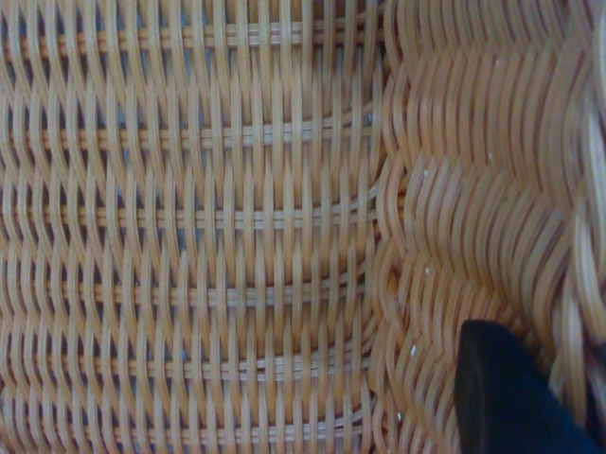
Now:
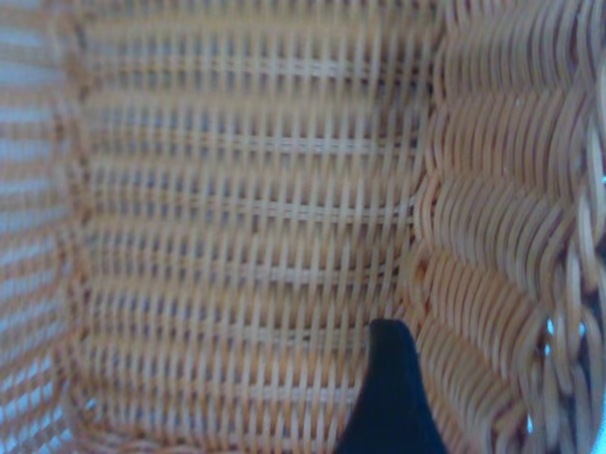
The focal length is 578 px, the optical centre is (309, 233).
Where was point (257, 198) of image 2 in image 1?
[174, 204]
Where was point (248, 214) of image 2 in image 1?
[167, 225]
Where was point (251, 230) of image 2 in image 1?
[174, 245]
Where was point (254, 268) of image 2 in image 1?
[187, 290]
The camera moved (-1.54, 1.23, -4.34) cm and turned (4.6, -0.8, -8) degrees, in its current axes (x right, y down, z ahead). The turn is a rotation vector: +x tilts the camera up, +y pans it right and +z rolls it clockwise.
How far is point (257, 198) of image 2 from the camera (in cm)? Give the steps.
Match in image 1: (174, 204)
Lens distortion: small
Corrected for the turn = (174, 204) rotated by (-4.6, 0.8, 8) degrees = (185, 232)
Shift in x = 185 − 257 = -72 px
Pixels from centre = 185 − 309 = -124 px
Depth = (focal length × move right − pixels from centre × move ahead) ÷ shift = (578 × (-1.54) − (-124) × (-4.34)) ÷ (-72) = (-890.12 − 538.16) ÷ (-72) = -1428.28 ÷ (-72) = 19.8 cm
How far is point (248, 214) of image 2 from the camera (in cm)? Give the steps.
Match in image 1: (167, 225)
Lens distortion: small
Corrected for the turn = (167, 225) rotated by (-4.6, 0.8, 8) degrees = (175, 252)
Shift in x = 175 − 248 = -73 px
Pixels from centre = 175 − 309 = -134 px
Depth = (focal length × move right − pixels from centre × move ahead) ÷ shift = (578 × (-1.54) − (-134) × (-4.34)) ÷ (-73) = (-890.12 − 581.56) ÷ (-73) = -1471.68 ÷ (-73) = 20.2 cm
